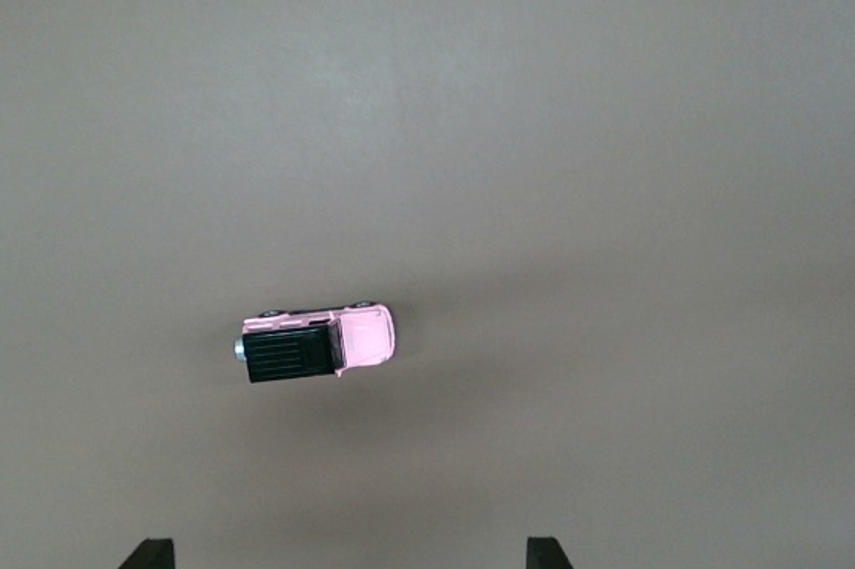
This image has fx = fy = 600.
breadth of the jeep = 53 mm
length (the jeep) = 134 mm
